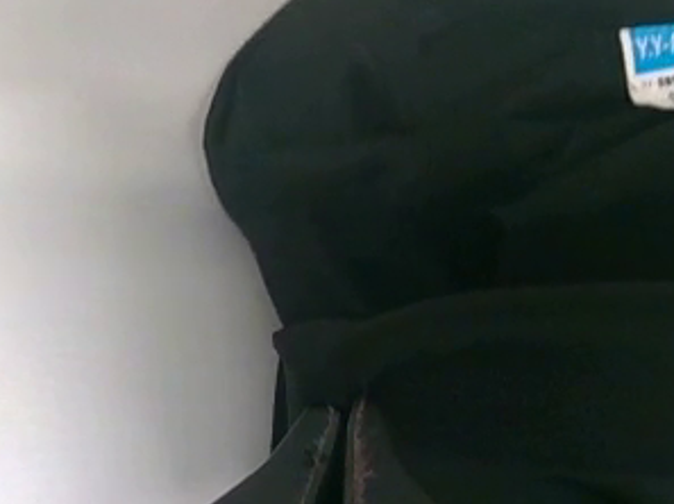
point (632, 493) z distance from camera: 19 centimetres
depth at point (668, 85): 26 centimetres
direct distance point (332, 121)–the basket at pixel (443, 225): can't see any basket
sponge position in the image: not in this picture
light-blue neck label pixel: (666, 60)
